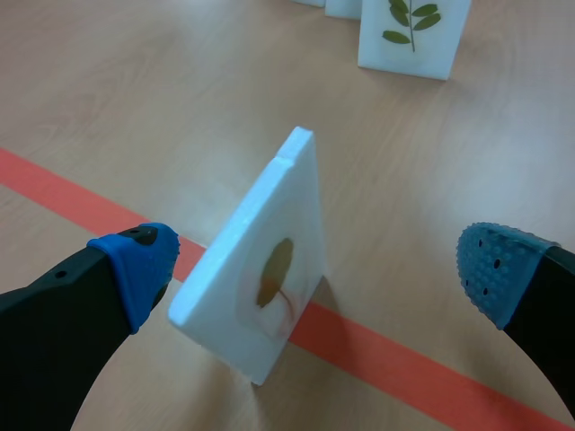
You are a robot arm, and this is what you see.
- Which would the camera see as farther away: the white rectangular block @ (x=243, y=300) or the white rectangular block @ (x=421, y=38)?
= white rectangular block @ (x=421, y=38)
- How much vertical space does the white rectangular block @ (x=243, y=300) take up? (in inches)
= 3.3
